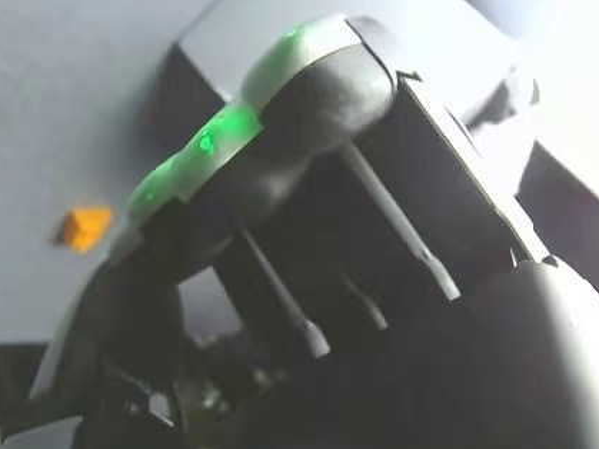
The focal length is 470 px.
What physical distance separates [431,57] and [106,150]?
24.6cm

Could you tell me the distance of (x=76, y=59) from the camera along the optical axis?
0.986ft

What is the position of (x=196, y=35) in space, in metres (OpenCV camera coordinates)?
(-0.067, -0.124, 0.326)

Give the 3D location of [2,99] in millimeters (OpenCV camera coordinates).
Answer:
(-174, -73, 291)

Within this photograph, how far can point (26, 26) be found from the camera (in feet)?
0.880

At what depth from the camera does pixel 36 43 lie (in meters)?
0.279

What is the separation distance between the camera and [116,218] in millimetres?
443

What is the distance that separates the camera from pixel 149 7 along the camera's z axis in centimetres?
30.2

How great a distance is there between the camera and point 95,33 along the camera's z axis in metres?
0.294

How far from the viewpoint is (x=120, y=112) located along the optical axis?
352 mm

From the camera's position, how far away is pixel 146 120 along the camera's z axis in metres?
0.373

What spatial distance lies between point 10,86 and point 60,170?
82mm

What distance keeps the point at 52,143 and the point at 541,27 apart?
42.9cm

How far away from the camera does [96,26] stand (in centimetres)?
29.1

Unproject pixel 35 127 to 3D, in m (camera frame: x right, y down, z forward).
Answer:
(-0.171, -0.062, 0.320)
